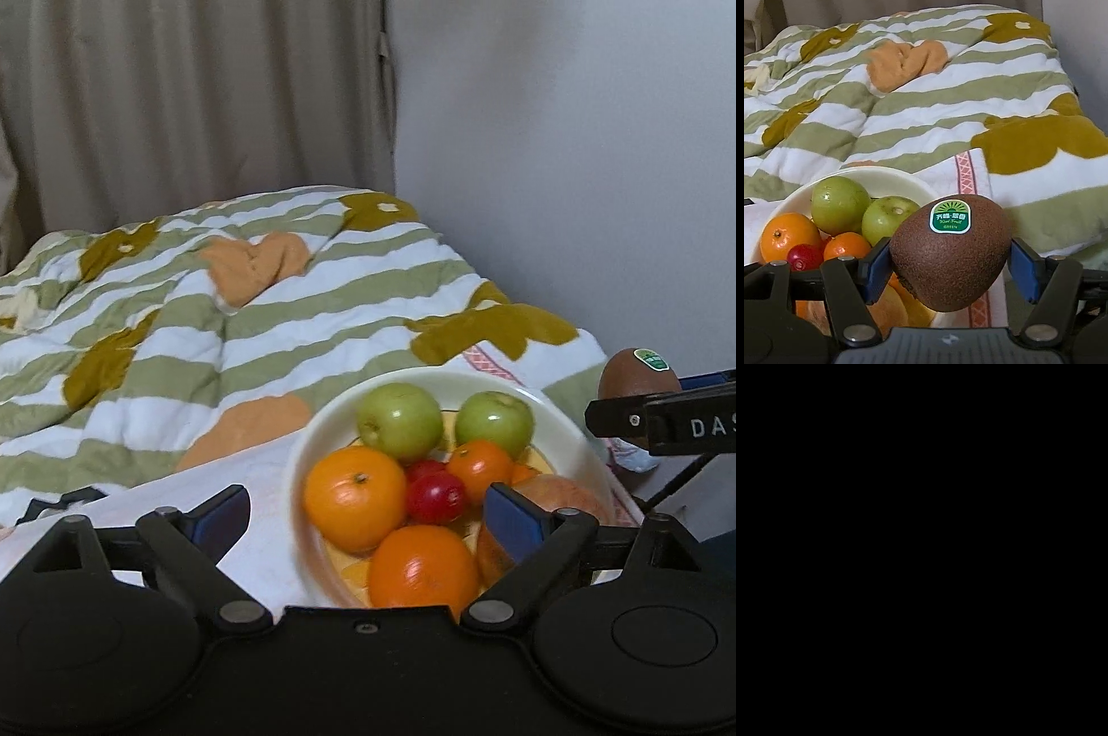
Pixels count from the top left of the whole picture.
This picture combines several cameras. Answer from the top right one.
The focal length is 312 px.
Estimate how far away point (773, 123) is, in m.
0.717
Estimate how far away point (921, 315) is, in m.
0.218
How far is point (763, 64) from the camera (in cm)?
94.3
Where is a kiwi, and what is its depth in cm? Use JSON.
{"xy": [947, 257], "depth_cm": 11.7}
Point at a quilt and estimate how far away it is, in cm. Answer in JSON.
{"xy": [870, 114], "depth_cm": 72.1}
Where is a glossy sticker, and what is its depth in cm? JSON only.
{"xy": [950, 218], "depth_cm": 12.8}
